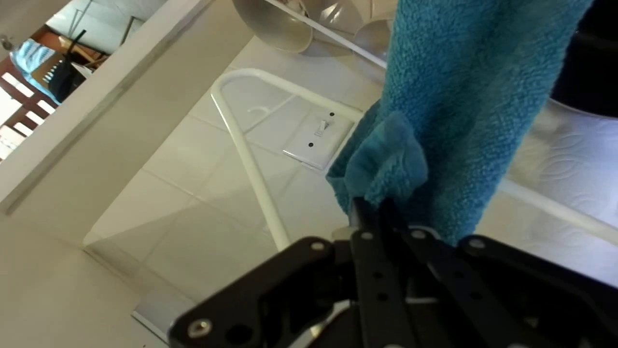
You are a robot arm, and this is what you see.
how far is it the surface at column 149, row 170 to the surface at column 146, row 218
A rough figure will do. 3 in.
Which one is farther, camera-wise: the surface at column 149, row 170 or the surface at column 154, row 329? The surface at column 149, row 170.
How far off is the surface at column 283, row 188 from whoever took this picture? A rough figure will do. 19 in.
the depth at the surface at column 571, row 242? A rough figure will do. 10 in.
Which has the larger distance to the camera, the surface at column 568, row 174 or the surface at column 146, row 218? The surface at column 146, row 218.
Please determine how far apart the surface at column 568, row 174 and the surface at column 283, row 188 are. A rough figure will do. 13 in.
depth from camera for the surface at column 146, row 170
A rough figure will do. 21 in.
